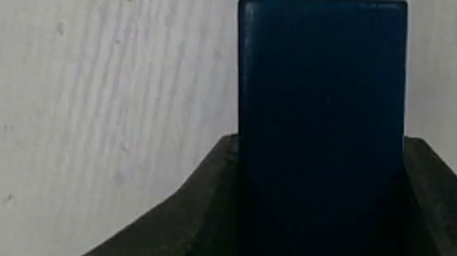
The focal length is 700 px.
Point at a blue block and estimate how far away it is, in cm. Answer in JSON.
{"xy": [322, 128], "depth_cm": 12.6}
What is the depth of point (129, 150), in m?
0.213
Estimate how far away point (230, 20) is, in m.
0.206
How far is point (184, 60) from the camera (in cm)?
20.8
